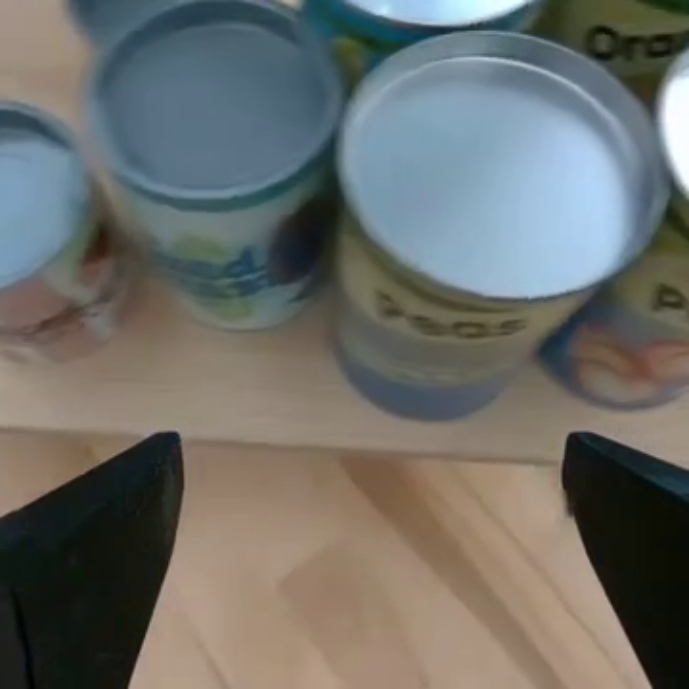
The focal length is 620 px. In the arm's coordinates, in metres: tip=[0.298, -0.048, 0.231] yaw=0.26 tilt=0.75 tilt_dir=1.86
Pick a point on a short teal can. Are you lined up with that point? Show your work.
Short teal can: pixel (360, 41)
Spot straight below the gripper: (353, 554)
Gap right in the picture: about -0.002 m
Gap up in the picture: about 0.104 m
Picture right, in the arm's axes = (cos(yaw), sin(yaw)) = (cos(0.26), sin(0.26)) = (0.966, 0.257)
Picture up, in the arm's axes = (-sin(yaw), cos(yaw)) = (-0.257, 0.966)
Move = gap right * picture right + gap up * picture up = -0.002 * (0.966, 0.257) + 0.104 * (-0.257, 0.966) = (-0.029, 0.100) m
New position = tip + move = (0.298, -0.048) + (-0.029, 0.100) = (0.269, 0.052) m
Distance to move = sqrt((-0.029)^2 + 0.100^2) = 0.104 m
Lined up (within 0.02 m)? 0.104 >= 0.02, so no
